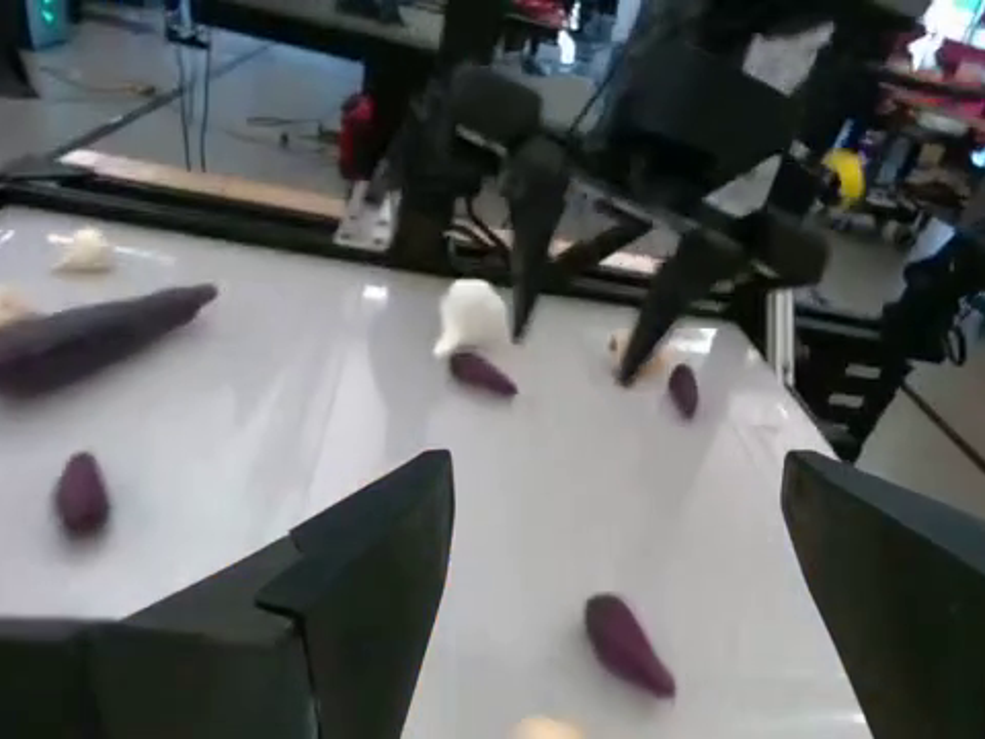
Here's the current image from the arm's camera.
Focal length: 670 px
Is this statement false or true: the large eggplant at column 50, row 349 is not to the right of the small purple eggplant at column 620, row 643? True.
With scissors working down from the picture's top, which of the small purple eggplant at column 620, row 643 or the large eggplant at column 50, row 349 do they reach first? The large eggplant.
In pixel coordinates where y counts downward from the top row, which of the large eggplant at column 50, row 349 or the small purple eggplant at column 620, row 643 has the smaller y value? The large eggplant.
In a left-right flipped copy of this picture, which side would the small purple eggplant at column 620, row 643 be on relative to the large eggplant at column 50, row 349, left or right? Left.
